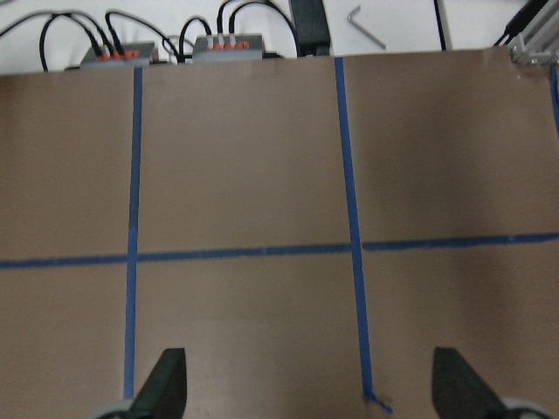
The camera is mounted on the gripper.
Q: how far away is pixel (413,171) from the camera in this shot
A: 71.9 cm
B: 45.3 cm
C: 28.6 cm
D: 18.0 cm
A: B
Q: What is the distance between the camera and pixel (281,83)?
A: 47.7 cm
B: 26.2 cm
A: A
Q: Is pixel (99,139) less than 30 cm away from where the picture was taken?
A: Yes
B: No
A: B
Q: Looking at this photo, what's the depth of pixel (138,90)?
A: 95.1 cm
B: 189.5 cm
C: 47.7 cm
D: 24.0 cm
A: C
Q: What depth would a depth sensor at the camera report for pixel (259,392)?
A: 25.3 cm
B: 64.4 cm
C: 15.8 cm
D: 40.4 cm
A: D
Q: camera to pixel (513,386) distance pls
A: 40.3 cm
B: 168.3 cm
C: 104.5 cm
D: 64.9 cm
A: A
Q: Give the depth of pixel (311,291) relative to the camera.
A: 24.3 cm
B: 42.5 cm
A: B
